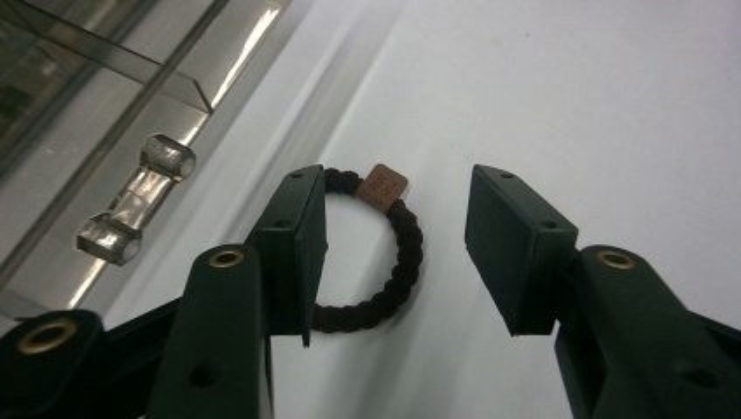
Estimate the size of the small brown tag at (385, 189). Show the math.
True size ≈ 1.4 cm
Edges: (367, 178), (398, 198)
Apparent size = sqrt((398 - 367)^2 + (198 - 178)^2) = 37 px
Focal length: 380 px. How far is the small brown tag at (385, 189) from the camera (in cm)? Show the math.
Distance = focal length * true size / apparent size = 380 * 1.4 / 37 = 14.4 cm
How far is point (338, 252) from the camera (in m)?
0.136
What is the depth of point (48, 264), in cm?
13.4
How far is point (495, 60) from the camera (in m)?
0.168
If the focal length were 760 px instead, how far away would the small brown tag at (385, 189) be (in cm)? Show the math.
Distance = focal length * true size / apparent size = 760 * 1.4 / 37 = 28.8 cm
